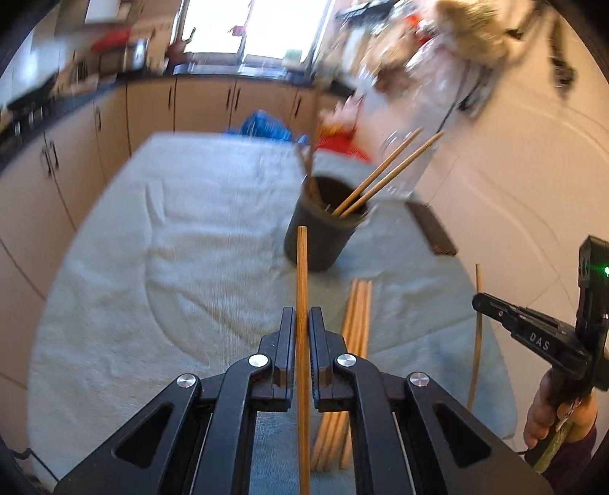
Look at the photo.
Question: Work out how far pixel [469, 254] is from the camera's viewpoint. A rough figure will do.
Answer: The depth is 52 cm.

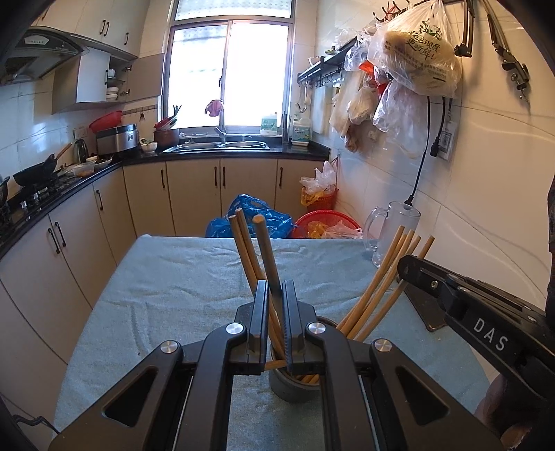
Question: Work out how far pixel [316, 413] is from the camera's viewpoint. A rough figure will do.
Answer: The depth is 19 cm.

